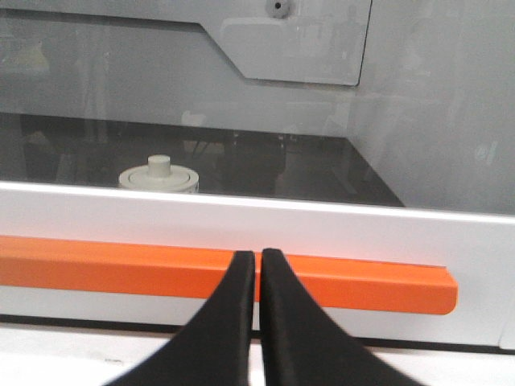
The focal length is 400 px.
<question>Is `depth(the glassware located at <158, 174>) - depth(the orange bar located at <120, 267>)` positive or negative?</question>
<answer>Positive</answer>
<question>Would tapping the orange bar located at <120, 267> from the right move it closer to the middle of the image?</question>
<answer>No</answer>
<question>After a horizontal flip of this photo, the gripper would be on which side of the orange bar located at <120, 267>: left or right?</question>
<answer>Left</answer>
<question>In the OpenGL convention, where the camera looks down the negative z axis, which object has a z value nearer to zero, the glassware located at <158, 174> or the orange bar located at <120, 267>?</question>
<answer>The orange bar</answer>
